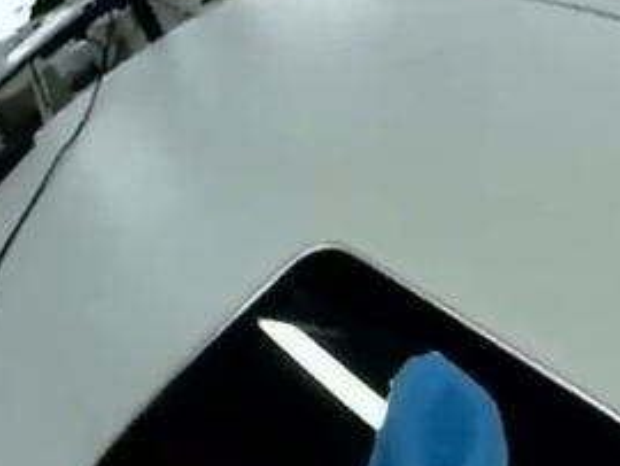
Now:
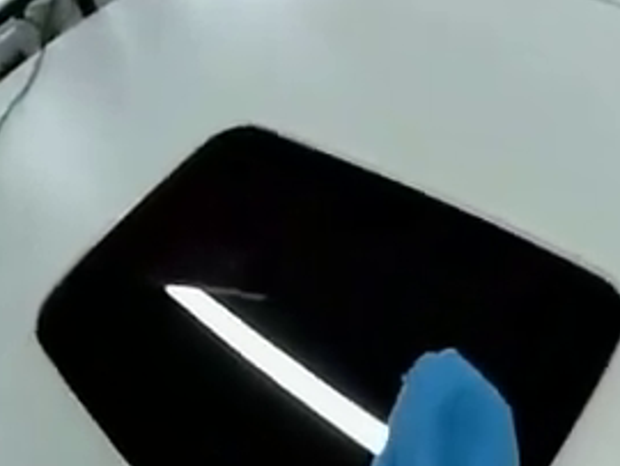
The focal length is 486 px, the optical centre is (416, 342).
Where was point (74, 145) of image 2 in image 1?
[123, 231]
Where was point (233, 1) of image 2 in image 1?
[310, 40]
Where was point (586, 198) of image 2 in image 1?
out of view
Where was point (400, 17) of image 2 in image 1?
[520, 79]
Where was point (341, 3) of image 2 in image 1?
[442, 53]
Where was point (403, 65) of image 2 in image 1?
[536, 161]
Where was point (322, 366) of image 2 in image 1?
out of view
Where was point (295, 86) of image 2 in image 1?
[397, 182]
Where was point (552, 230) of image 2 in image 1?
out of view
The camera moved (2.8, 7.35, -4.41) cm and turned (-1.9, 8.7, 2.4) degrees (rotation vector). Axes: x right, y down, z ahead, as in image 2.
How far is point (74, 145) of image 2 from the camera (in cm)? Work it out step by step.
Match in image 1: (123, 231)
Lens distortion: too large to triangulate
Estimated depth ≈ 26.0 cm
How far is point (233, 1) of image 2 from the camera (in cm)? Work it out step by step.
Match in image 1: (310, 40)
Lens distortion: too large to triangulate
Estimated depth ≈ 37.1 cm
